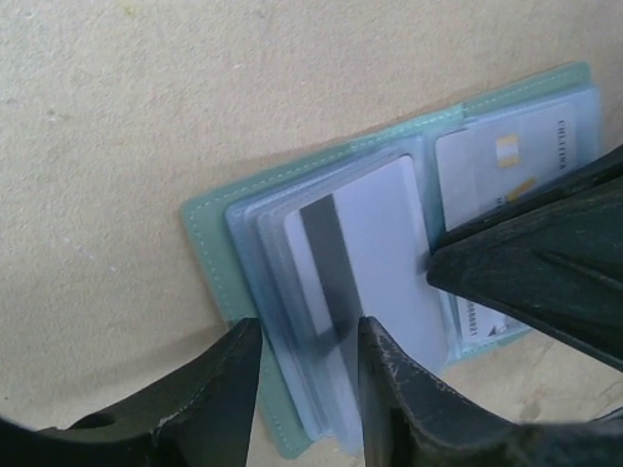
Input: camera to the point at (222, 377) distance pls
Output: Approximately 9.5 cm
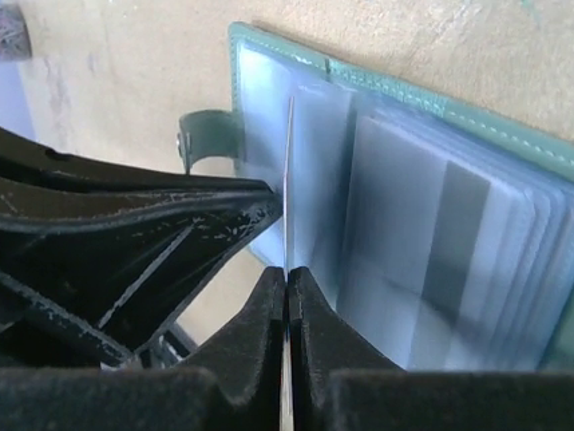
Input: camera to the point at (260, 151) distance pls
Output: Approximately 21.0 cm
